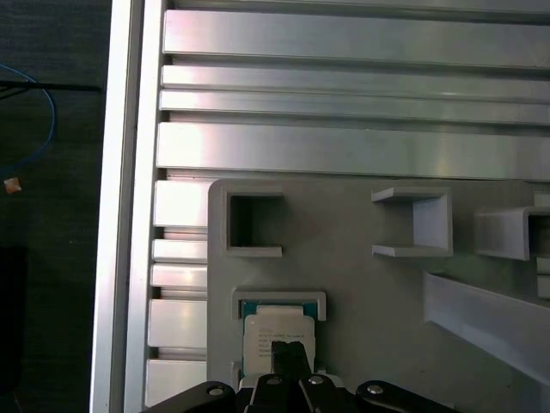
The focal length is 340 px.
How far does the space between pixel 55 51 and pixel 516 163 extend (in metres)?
1.35

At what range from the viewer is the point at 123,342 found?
0.23m

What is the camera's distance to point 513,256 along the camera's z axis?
191 mm

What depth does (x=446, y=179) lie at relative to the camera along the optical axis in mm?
232

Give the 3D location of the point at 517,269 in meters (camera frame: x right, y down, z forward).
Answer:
(0.161, 0.039, 0.223)

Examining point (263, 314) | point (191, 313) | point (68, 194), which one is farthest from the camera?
point (68, 194)

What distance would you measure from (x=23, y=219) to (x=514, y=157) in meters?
1.31

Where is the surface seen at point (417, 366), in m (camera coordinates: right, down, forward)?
(0.092, 0.101, 0.219)

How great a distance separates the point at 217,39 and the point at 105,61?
42.69 inches

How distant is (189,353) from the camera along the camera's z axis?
0.23 meters

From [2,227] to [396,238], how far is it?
1.30 metres

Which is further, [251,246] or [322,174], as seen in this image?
[322,174]

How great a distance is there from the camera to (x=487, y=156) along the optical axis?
23.1cm

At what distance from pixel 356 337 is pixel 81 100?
3.989 feet

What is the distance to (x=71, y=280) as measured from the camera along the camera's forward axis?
3.560 feet

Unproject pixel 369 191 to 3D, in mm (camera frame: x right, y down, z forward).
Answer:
(62, -13, 224)

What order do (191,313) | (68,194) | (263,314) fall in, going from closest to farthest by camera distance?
(263,314) < (191,313) < (68,194)

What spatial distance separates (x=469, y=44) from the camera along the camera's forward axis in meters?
0.23

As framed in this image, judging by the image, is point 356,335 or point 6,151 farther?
point 6,151

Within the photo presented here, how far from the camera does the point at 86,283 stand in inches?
42.69

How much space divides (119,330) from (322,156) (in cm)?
18.1

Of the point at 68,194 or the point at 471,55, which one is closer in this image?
the point at 471,55

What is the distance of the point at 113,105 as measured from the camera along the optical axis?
23.0 cm
